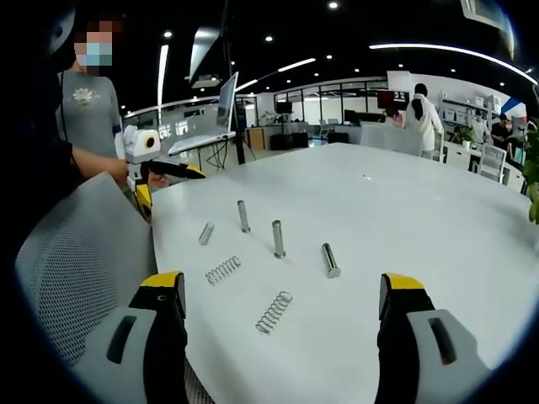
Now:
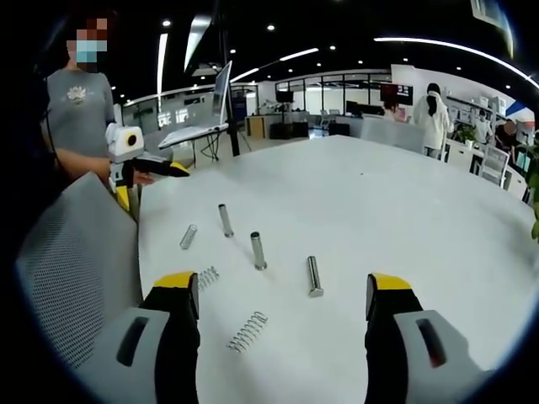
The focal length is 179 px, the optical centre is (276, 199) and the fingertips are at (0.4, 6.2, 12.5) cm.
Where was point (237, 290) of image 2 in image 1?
[260, 276]
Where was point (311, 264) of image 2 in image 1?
[326, 250]
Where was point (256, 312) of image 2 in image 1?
[281, 292]
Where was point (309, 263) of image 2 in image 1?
[324, 249]
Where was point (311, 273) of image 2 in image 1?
[327, 258]
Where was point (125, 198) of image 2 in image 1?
[147, 195]
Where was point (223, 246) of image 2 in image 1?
[241, 239]
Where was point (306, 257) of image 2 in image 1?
[322, 245]
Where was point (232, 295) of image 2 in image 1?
[256, 280]
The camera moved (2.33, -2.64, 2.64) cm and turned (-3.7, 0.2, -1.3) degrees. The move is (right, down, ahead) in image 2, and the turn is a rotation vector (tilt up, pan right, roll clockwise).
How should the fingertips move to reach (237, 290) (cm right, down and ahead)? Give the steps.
Match in image 1: (260, 276)
Lens distortion: too large to triangulate
Depth by eye ≈ 19.2 cm
Right of the camera ≈ -4.7 cm
Down from the camera ≈ 11.0 cm
From the fingertips = (right, down, depth) - fingertips = (-4.7, 11.0, 19.2) - (0.4, 6.2, 12.5) = (-5.1, 4.8, 6.7) cm
Between the fingers? no
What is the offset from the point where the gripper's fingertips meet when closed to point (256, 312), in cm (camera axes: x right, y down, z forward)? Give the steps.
Match in image 1: (281, 292)
Lens distortion: too large to triangulate
Depth by eye ≈ 16.6 cm
Right of the camera ≈ -2.2 cm
Down from the camera ≈ 12.4 cm
From the fingertips = (right, down, depth) - fingertips = (-2.2, 12.4, 16.6) - (0.4, 6.2, 12.5) = (-2.6, 6.2, 4.1) cm
Between the fingers? no
